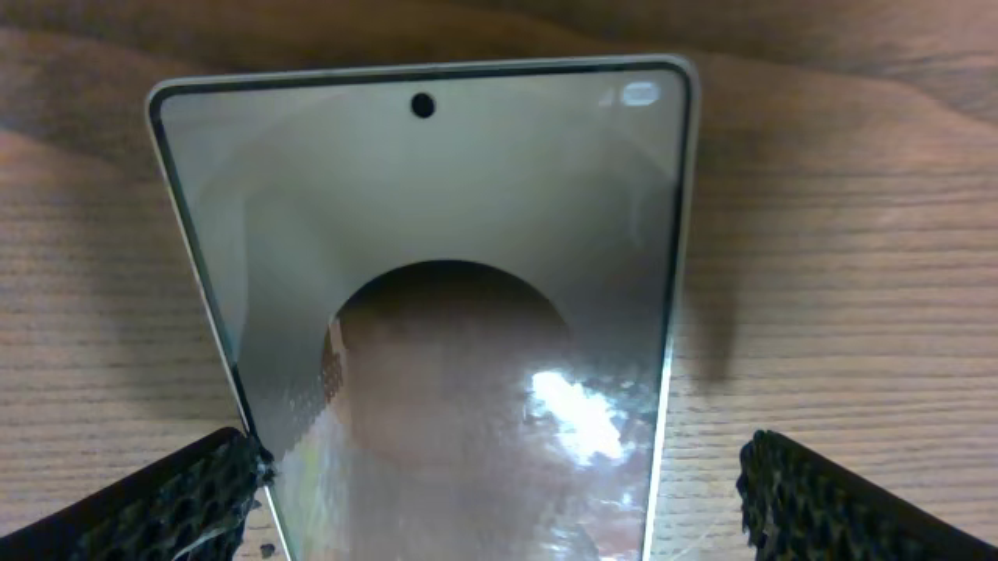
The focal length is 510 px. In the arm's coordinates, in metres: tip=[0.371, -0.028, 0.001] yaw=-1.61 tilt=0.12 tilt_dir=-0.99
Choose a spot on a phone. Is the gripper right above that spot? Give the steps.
Phone: pixel (431, 209)
Spot straight below the gripper: (496, 445)
Offset right in the picture: about -0.011 m
Offset up in the picture: about 0.048 m
Picture right, in the arm's axes = (cos(yaw), sin(yaw)) = (cos(-1.61), sin(-1.61)) = (-0.039, -0.999)
Picture up, in the arm's axes = (-sin(yaw), cos(yaw)) = (0.999, -0.039)
Move = offset right * picture right + offset up * picture up = -0.011 * (-0.039, -0.999) + 0.048 * (0.999, -0.039) = (0.048, 0.009) m
Goal = tip + move = (0.371, -0.028) + (0.048, 0.009) = (0.419, -0.019) m
Distance to move = sqrt(0.048^2 + 0.009^2) = 0.049 m
Lined up (within 0.02 m)? 0.049 >= 0.02, so no
